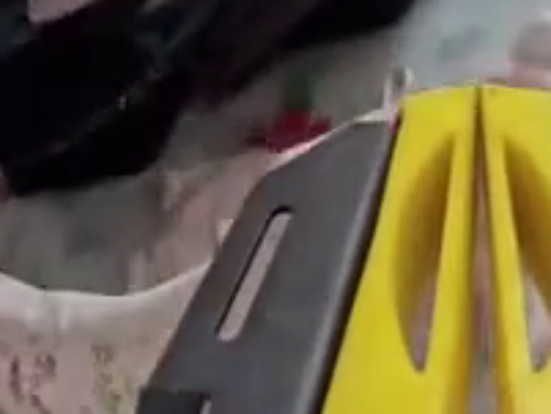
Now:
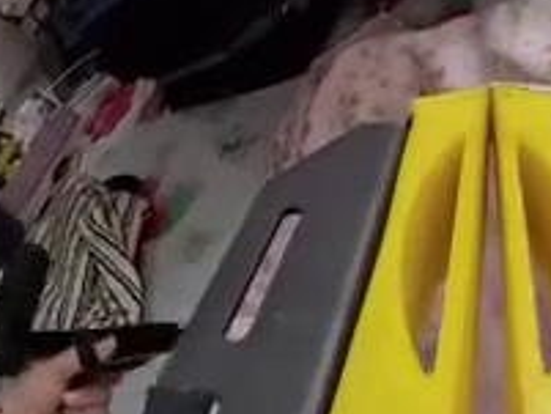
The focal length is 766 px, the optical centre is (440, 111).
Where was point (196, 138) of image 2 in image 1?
[42, 228]
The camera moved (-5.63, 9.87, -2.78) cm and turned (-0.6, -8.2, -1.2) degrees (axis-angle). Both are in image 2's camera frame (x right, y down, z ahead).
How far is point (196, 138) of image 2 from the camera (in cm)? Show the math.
Match in image 1: (42, 228)
Lens distortion: too large to triangulate
Depth ≈ 103.9 cm
